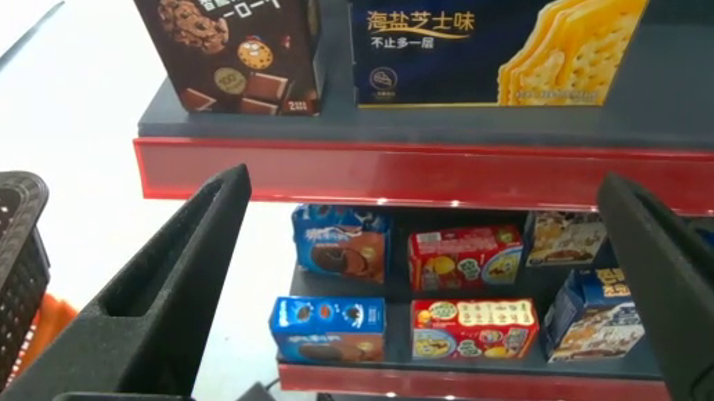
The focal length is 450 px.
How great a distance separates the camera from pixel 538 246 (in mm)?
612

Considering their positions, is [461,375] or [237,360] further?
[237,360]

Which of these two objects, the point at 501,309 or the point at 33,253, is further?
the point at 501,309

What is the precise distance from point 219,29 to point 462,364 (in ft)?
1.54

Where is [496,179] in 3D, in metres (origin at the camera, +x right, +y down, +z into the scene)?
(0.087, -0.013, 0.279)

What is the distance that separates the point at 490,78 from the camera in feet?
0.89

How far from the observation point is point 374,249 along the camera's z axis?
2.016 ft

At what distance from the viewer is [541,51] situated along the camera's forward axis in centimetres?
25.5

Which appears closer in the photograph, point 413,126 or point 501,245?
point 413,126

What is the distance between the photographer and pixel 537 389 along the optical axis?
1.845 ft

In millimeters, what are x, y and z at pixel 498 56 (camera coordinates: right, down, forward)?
(83, -84, 259)

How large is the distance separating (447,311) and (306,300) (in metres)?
0.17

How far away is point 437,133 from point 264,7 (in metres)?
0.12

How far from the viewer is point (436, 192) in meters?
0.29

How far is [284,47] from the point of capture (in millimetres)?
259

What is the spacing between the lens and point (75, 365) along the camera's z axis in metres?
0.07

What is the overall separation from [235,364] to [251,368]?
0.04 meters
